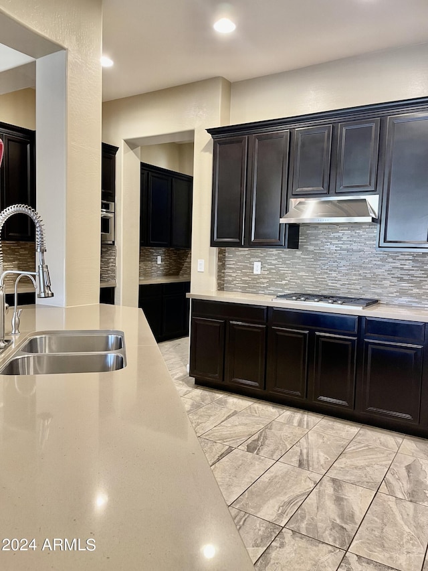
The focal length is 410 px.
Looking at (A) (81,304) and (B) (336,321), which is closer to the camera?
(A) (81,304)

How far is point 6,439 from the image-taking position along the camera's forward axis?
848 mm

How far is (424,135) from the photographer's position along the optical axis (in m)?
3.12

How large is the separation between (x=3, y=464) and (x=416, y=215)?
10.5ft

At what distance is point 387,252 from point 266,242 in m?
1.05

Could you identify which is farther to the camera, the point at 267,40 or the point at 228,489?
the point at 267,40

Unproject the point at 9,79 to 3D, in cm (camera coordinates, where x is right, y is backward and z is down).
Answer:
(-165, -332, -166)

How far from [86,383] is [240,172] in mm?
3138

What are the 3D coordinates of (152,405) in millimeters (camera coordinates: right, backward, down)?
(-158, -1054, 306)

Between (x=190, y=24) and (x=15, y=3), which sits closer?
(x=15, y=3)

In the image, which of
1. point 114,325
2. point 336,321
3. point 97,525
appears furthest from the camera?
point 336,321

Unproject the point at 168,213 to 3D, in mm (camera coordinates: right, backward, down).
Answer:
(-680, -6203, -1088)

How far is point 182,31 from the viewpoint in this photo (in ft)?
10.9

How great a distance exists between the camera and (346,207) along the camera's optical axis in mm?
3377

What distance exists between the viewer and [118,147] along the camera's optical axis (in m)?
4.95

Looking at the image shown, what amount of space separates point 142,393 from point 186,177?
5761mm

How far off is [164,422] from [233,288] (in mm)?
3480

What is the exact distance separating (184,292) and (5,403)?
536 cm

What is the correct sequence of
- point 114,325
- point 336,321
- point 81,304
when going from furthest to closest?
point 336,321, point 81,304, point 114,325

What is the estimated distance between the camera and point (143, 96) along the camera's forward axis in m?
4.68

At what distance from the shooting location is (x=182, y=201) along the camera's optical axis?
6.48 meters

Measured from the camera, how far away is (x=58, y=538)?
1.82 ft

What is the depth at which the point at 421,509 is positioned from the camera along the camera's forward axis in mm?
2178
